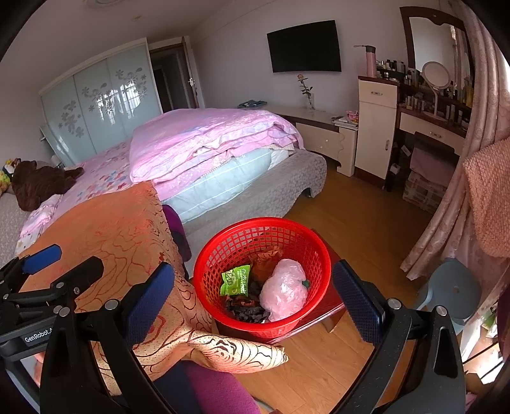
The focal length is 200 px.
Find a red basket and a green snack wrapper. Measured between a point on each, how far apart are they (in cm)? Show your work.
Red basket: at (229, 249), depth ≈ 36.0 cm
Green snack wrapper: at (236, 278), depth ≈ 34.4 cm
Offset across the image ≈ 5.3 cm
Depth offset = 36.0 − 34.4 = 1.6 cm
Distance = √(offset across the image² + depth offset²) = √(5.3² + 1.6²) = 5.5 cm
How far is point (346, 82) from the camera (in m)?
1.316
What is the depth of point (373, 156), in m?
1.172
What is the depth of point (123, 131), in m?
2.796
